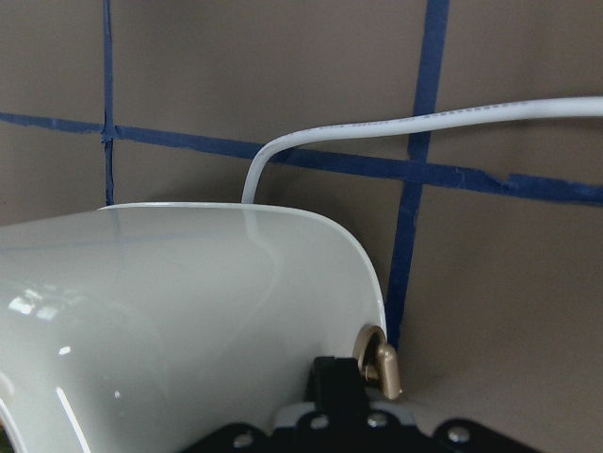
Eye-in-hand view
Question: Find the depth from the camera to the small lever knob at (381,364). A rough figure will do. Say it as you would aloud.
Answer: one hundred ninety-two millimetres

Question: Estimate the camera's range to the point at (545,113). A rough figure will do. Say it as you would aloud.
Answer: one hundred seventy-three millimetres

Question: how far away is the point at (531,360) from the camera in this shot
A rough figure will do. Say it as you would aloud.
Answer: one hundred ninety-five millimetres

